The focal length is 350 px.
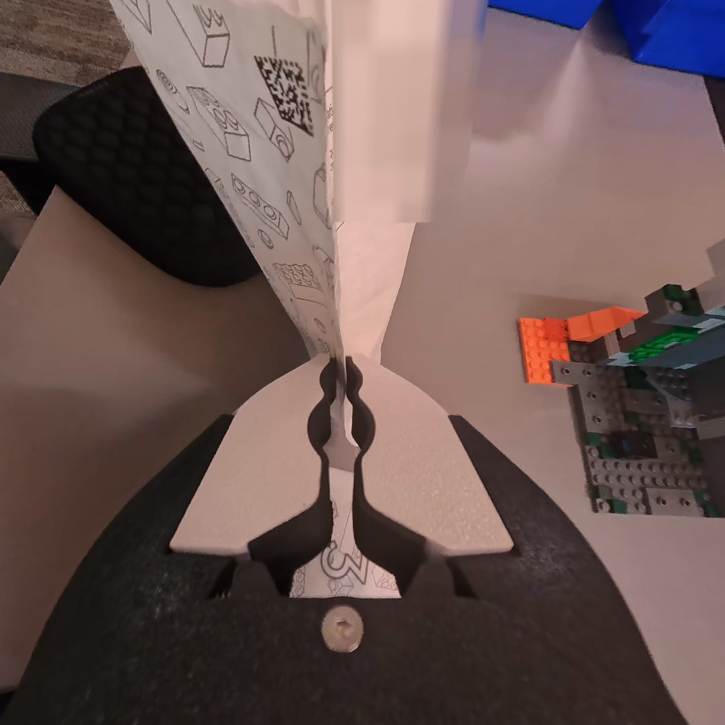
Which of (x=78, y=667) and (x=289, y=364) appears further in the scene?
(x=289, y=364)

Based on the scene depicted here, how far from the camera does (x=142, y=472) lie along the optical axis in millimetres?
177

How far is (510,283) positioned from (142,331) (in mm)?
254

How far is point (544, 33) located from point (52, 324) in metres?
0.54

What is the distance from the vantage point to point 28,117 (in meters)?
0.29

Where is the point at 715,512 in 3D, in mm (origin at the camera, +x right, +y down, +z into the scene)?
(215, 93, 226)

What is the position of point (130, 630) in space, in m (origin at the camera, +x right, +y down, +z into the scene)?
(-0.035, 0.040, 0.048)

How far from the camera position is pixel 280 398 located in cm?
10.0

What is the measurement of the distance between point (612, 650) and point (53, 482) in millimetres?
227

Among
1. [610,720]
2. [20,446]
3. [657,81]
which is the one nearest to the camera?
[610,720]

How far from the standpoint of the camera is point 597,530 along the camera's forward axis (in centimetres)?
21.3

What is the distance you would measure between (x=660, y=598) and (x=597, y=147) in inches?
14.47

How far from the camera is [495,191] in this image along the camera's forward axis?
307 mm

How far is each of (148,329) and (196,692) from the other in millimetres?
208

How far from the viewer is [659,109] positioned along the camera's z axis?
1.296 ft

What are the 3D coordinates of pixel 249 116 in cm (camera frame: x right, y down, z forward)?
(-2.3, -4.9, 7.2)

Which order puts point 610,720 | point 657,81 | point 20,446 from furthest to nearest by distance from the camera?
point 657,81 > point 20,446 > point 610,720

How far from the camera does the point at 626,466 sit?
22.8 cm

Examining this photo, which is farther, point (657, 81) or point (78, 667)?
point (657, 81)

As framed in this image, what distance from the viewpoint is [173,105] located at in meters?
0.08

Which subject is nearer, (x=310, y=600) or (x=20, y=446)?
(x=310, y=600)

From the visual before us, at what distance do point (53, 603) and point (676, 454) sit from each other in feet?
1.19

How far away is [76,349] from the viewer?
0.635 ft
